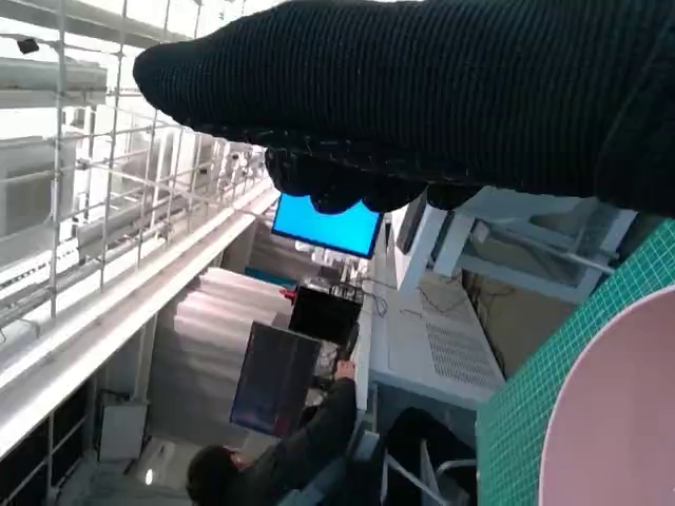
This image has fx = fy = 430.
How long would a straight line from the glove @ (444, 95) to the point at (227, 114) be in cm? ~3.7 cm.
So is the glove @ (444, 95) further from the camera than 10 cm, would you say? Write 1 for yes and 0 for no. 0
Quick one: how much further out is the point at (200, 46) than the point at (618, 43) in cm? ~2.3 cm.
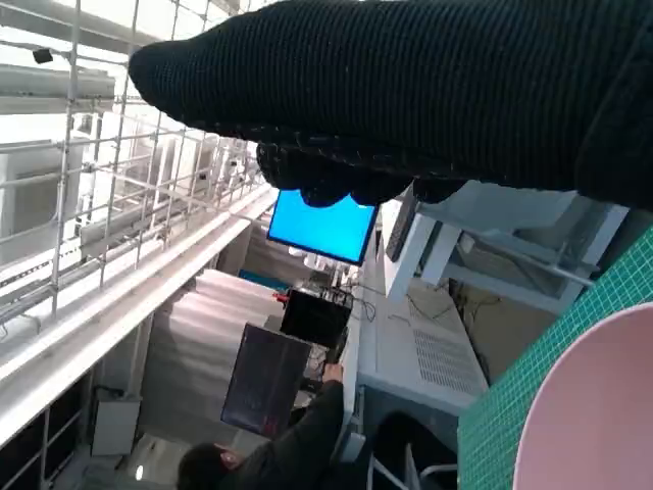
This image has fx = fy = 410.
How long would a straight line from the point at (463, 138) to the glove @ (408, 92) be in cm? ~1.1 cm.
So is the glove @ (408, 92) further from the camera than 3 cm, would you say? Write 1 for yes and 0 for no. 1
